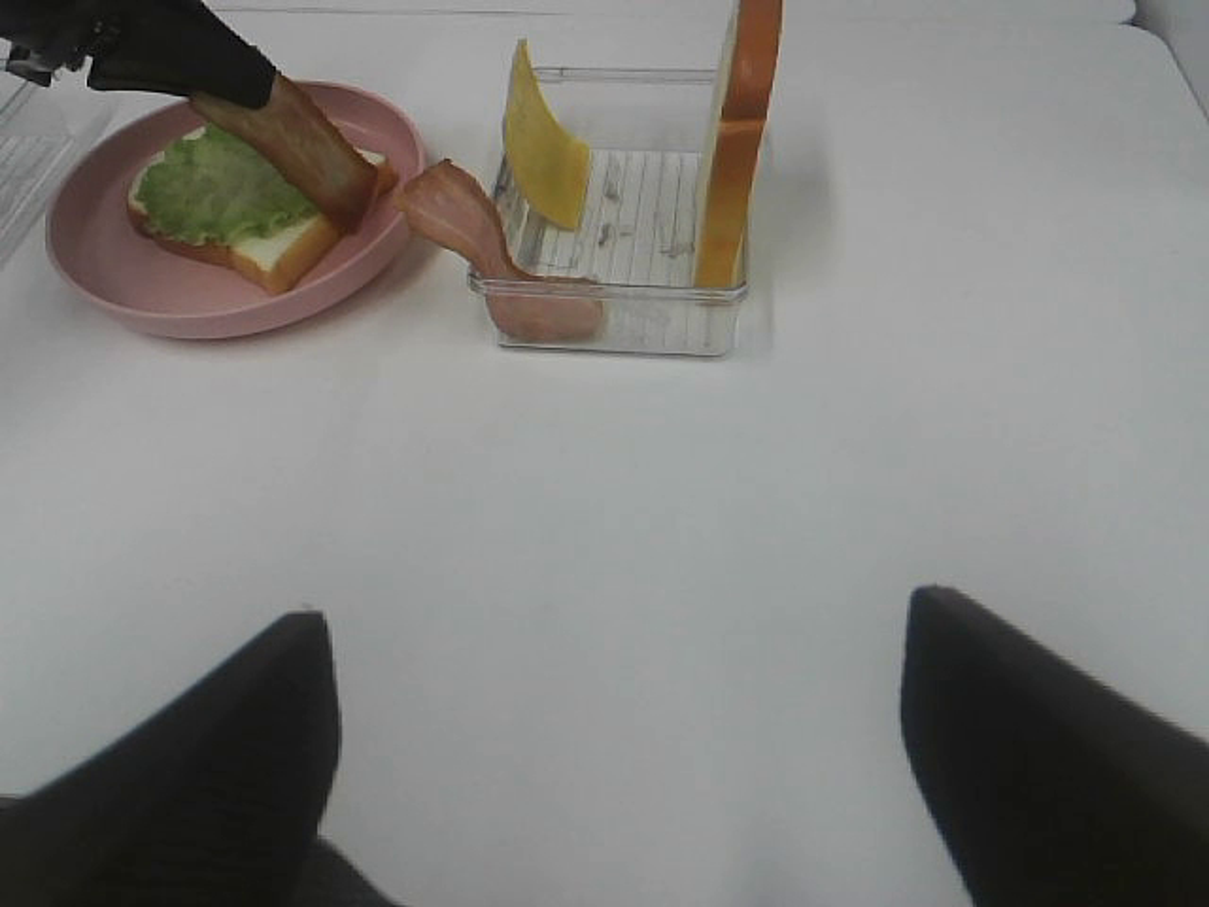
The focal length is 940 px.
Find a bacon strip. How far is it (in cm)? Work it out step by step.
Pixel: (288, 131)
Endpoints: (273, 163), (318, 109)
Apparent span = √((318 - 273)² + (163 - 109)²) = 70 px
True span ≈ 3.6 cm
Distance = focal length × true span / apparent span = 940 × 3.6 / 70 = 48.3 cm
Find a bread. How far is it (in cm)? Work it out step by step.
Pixel: (752, 36)
Endpoints: (708, 138), (758, 147)
Apparent span = √((758 - 708)² + (147 - 138)²) = 51 px
True span ≈ 2.3 cm
Distance = focal length × true span / apparent span = 940 × 2.3 / 51 = 42.4 cm
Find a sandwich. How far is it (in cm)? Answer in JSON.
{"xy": [212, 199], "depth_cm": 51.9}
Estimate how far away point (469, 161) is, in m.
0.582
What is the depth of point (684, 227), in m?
0.534
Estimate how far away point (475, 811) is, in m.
0.335
